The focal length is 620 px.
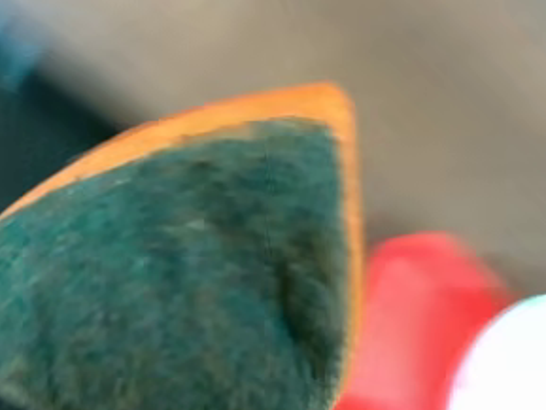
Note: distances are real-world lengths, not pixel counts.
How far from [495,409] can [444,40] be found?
0.24 meters

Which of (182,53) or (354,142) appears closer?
(182,53)

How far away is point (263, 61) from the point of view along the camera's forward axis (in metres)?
0.34

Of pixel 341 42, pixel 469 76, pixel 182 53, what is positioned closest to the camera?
pixel 182 53

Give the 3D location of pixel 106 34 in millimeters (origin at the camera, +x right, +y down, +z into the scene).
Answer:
(-79, -81, 295)

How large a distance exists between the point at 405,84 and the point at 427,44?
0.03 metres

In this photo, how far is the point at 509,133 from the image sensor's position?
0.42m

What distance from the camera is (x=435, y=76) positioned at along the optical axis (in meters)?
0.39

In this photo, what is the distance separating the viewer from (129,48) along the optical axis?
11.84 inches

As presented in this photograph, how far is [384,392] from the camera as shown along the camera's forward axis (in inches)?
14.21

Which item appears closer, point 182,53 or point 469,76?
point 182,53

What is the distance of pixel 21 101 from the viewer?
0.899ft

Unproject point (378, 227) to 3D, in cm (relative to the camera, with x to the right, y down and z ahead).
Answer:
(6.3, 1.4, 36.6)

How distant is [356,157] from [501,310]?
5.98 inches

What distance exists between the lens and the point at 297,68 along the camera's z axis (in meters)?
0.34

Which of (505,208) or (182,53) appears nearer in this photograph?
(182,53)

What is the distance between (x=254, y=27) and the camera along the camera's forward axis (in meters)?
0.33

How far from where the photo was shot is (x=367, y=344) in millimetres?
357

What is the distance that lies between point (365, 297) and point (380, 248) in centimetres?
3.1

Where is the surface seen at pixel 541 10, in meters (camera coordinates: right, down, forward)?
(0.189, -0.137, 0.441)

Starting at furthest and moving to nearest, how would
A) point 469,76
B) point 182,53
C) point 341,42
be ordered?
point 469,76 → point 341,42 → point 182,53

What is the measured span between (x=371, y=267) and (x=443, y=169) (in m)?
0.08
